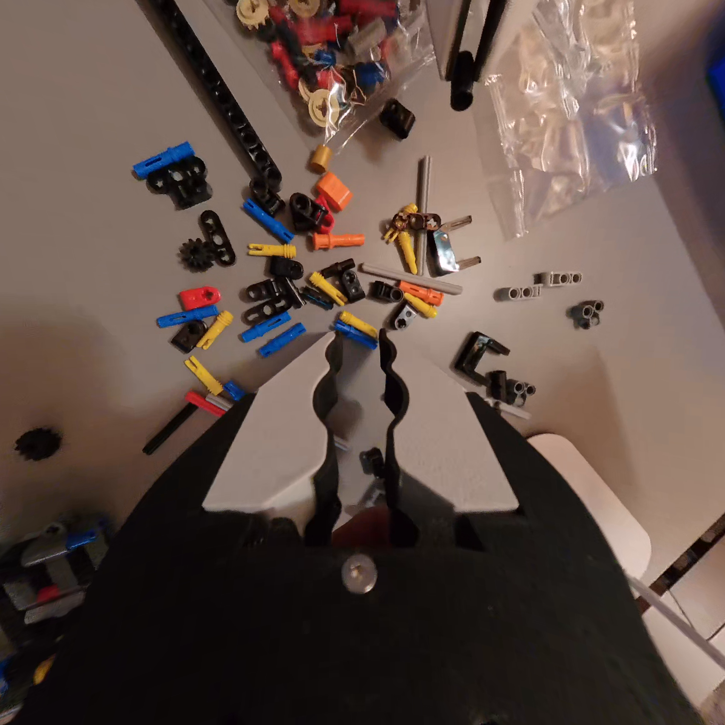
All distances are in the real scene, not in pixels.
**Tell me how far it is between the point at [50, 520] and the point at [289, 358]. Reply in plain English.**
Close to 132 mm.

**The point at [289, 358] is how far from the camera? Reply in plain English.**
152 mm, roughly.

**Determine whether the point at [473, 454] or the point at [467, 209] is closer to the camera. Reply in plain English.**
The point at [473, 454] is closer to the camera.

